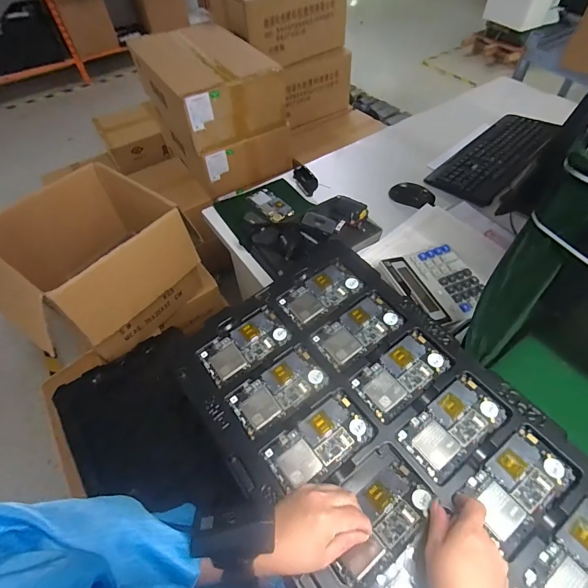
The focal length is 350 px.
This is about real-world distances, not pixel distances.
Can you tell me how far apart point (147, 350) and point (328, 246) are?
0.591 m

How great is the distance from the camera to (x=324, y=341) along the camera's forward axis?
0.500 m

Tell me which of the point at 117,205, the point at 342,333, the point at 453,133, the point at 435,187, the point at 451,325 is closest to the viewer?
the point at 342,333

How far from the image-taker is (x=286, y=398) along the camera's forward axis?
460 mm

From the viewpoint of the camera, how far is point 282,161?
4.363ft

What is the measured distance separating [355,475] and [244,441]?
138 mm

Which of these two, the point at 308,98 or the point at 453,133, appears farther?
the point at 308,98

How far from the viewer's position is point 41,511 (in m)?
0.284

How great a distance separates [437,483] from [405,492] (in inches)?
1.48

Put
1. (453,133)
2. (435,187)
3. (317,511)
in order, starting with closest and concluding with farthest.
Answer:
(317,511) → (435,187) → (453,133)

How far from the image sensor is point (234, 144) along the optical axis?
119.7 centimetres

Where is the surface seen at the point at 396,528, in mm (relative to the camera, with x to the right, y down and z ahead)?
(107, 243, 364)

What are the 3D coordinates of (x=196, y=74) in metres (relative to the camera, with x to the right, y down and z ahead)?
(-0.336, -0.759, 1.211)

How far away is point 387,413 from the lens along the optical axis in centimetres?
44.0

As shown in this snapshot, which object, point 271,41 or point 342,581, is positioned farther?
point 271,41

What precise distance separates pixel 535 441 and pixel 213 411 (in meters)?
0.386

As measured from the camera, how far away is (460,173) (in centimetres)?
89.1

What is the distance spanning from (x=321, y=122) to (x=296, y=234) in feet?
4.012

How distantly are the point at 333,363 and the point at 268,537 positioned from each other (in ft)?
0.749

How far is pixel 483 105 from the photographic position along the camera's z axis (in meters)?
1.140

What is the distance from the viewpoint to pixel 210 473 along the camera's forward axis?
765 millimetres

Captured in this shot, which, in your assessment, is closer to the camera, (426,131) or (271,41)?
(426,131)

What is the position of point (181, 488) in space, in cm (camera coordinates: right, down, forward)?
(-24.7, 42.5, 76.8)
